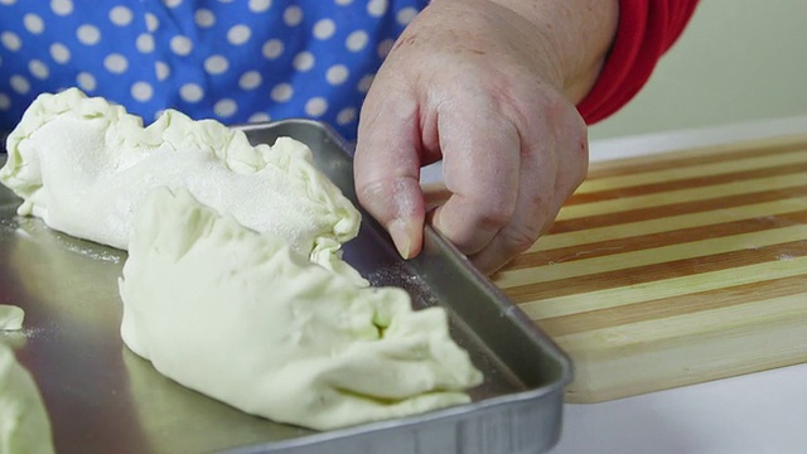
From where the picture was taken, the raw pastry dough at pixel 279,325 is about 62 centimeters away.
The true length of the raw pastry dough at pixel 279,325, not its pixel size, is 13 centimeters.
